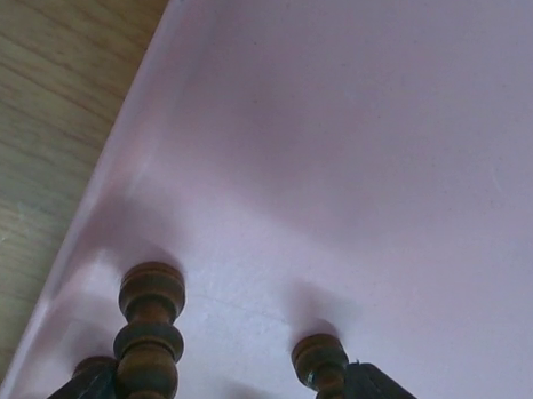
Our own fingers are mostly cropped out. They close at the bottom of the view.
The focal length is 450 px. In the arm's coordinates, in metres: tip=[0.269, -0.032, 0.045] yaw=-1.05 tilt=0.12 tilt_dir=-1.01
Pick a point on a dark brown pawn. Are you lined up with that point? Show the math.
Dark brown pawn: at (149, 344)
Spot straight below the gripper: (220, 307)
Error right in the picture ~ -0.017 m
Error up in the picture ~ 0.011 m (as if seen from straight overhead; perspective puts the point's pixel below the landing spot)
Picture right, in the arm's axes = (cos(yaw), sin(yaw)) = (cos(-1.05), sin(-1.05)) = (0.498, -0.867)
Picture up, in the arm's axes = (-sin(yaw), cos(yaw)) = (0.867, 0.498)
Move = error right * picture right + error up * picture up = -0.017 * (0.498, -0.867) + 0.011 * (0.867, 0.498) = (0.001, 0.020) m
New position = tip + move = (0.269, -0.032) + (0.001, 0.020) = (0.270, -0.012) m
Length of the move = sqrt(0.001**2 + 0.020**2) = 0.02002 m
Lined up (within 0.02 m)? 0.02002 >= 0.02, so no
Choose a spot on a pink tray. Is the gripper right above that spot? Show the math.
Pink tray: at (355, 141)
Spot straight below the gripper: (220, 307)
Error right in the picture ~ 0.033 m
Error up in the picture ~ 0.046 m
Picture right, in the arm's axes = (cos(yaw), sin(yaw)) = (cos(-1.05), sin(-1.05)) = (0.498, -0.867)
Picture up, in the arm's axes = (-sin(yaw), cos(yaw)) = (0.867, 0.498)
Move = error right * picture right + error up * picture up = 0.033 * (0.498, -0.867) + 0.046 * (0.867, 0.498) = (0.056, -0.006) m
New position = tip + move = (0.269, -0.032) + (0.056, -0.006) = (0.325, -0.038) m
Length of the move = sqrt(0.056**2 + (-0.006)**2) = 0.056 m
Lined up (within 0.02 m)? 0.056 >= 0.02, so no
